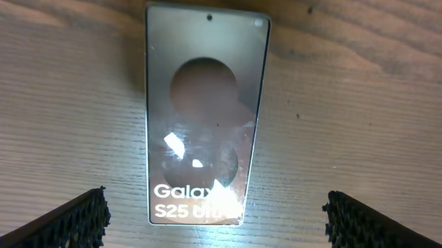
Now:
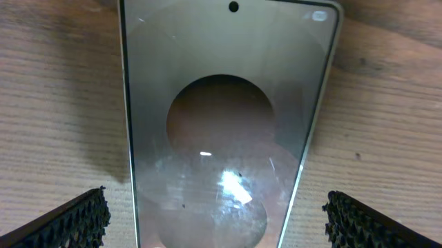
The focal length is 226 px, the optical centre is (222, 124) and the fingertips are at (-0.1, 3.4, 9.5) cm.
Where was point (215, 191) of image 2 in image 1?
[201, 137]
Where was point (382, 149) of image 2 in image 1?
[313, 111]
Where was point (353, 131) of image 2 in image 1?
[292, 98]
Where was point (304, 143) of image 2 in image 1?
[258, 102]
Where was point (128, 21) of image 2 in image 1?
[149, 28]
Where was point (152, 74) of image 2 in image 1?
[162, 58]
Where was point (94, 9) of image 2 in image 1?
[129, 21]
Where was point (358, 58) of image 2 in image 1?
[289, 49]
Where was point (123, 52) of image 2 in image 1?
[145, 45]
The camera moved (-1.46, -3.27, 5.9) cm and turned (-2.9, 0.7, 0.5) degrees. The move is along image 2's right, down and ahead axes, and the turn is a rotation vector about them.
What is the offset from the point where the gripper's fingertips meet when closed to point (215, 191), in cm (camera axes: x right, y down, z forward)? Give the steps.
Match in image 1: (201, 137)
Lens distortion: small
Corrected for the turn = (201, 137) rotated by (2.9, -0.7, -0.5) degrees = (198, 126)
Shift in y = 126 − 191 = -65 px
Pixels from centre = 126 − 124 = 2 px
Depth = (focal length × move down − pixels from centre × move ahead) / shift = (226 × (-3.27) − 2 × 5.9) / (-65) = (-739.02 − 11.8) / (-65) = -750.82 / (-65) = 11.6 cm
Right of the camera = (x − centre x) × depth / focal length = (215 − 222) × 11.6 / 226 = -0.4 cm
Down from the camera = (y − centre y) × depth / focal length = (191 − 124) × 11.6 / 226 = 3.4 cm
Offset = (right, down, depth) − fingertips = (-0.4, 3.4, 11.6) − (-0.1, 3.4, 9.5) = (-0.3, 0.0, 2.1) cm
Between the fingers? no
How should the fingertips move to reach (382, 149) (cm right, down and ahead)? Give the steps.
Match in image 1: (313, 111)
Lens distortion: small
Corrected for the turn = (313, 111) rotated by (2.9, -0.7, -0.5) degrees = (310, 99)
Shift in x = 310 − 382 = -72 px
Pixels from centre = 310 − 222 = 88 px
Depth = (focal length × move right − pixels from centre × move ahead) / shift = (226 × (-1.46) − 88 × 5.9) / (-72) = (-329.96 − 519.2) / (-72) = -849.16 / (-72) = 11.8 cm
Right of the camera = (x − centre x) × depth / focal length = (382 − 222) × 11.8 / 226 = 8.4 cm
Down from the camera = (y − centre y) × depth / focal length = (149 − 124) × 11.8 / 226 = 1.3 cm
Offset = (right, down, depth) − fingertips = (8.4, 1.3, 11.8) − (-0.1, 3.4, 9.5) = (8.5, -2.1, 2.3) cm
Between the fingers? no
